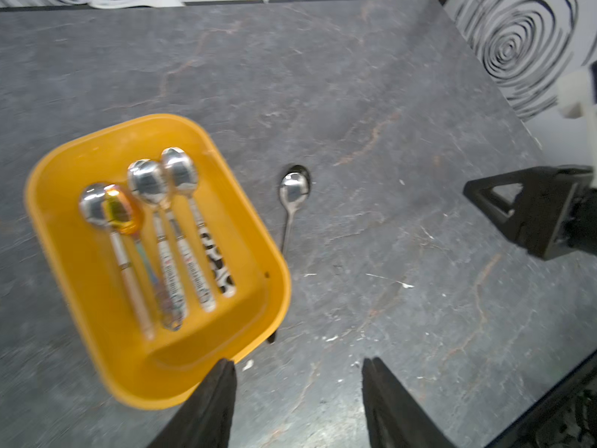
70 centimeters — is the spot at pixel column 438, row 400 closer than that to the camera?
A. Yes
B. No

A

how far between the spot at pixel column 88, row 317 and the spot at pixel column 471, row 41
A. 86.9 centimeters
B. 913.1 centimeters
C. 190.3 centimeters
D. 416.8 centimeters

A

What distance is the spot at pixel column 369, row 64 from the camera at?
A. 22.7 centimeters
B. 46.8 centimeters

B

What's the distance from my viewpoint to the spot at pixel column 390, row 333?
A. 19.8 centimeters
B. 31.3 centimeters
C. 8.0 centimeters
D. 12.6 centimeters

B

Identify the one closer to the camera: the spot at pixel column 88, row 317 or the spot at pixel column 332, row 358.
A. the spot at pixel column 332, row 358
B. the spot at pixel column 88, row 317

B

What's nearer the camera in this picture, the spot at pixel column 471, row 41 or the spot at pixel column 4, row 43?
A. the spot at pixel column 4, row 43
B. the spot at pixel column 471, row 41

A

